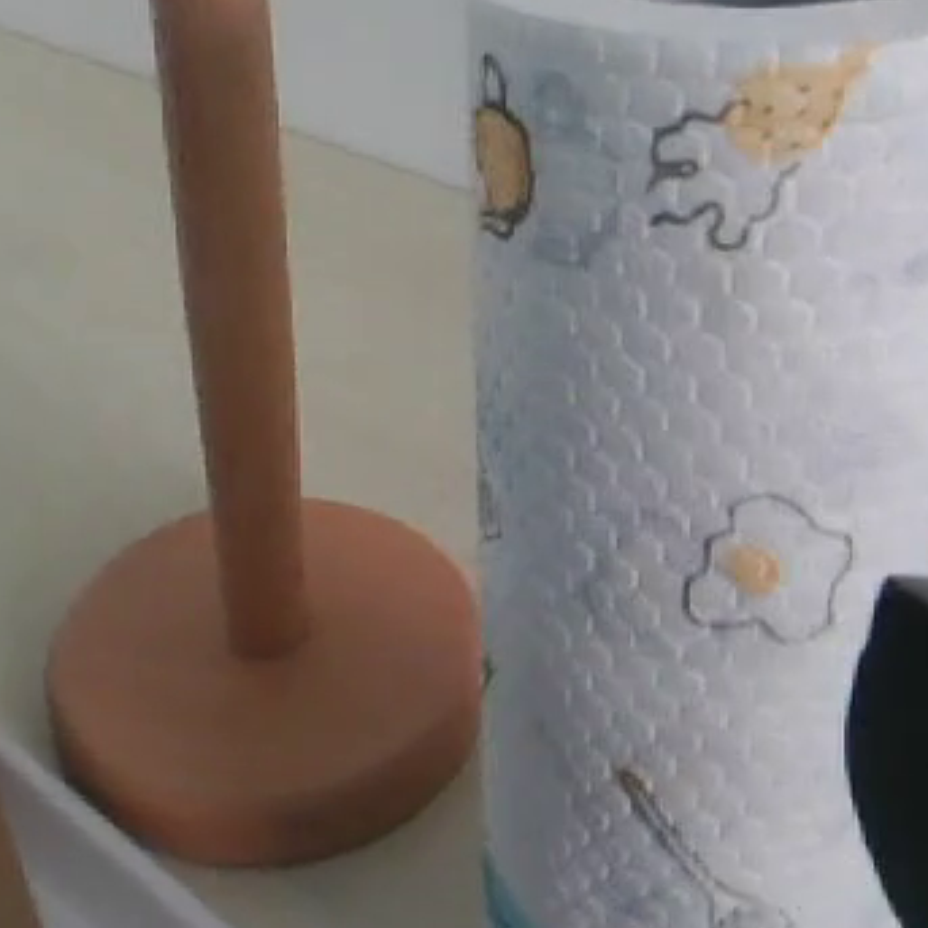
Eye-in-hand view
forward reach from the jaw tips to the paper towel roll at (769, 109): 52 millimeters
forward reach from the jaw tips to the white tray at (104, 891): 174 millimeters
sideways offset of the paper towel roll at (769, 109) from fingertips: Right by 51 millimeters
claw alignment to the white tray: Left by 59 millimeters, down by 192 millimeters
fingers-to-paper towel roll at (769, 109) vertical offset, gripper frame: Up by 39 millimeters
